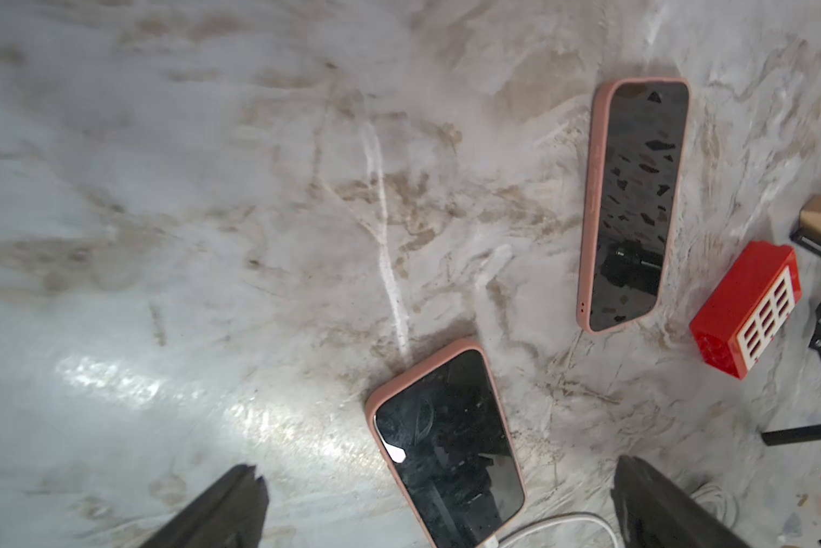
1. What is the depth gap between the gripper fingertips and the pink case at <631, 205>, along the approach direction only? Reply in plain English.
That'd be 16 centimeters.
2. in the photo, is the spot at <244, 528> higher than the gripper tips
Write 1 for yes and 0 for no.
0.
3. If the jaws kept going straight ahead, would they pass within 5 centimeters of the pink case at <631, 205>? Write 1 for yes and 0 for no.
0
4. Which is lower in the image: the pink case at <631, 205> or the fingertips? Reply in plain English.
In the image, the fingertips appear lower than the pink case at <631, 205>.
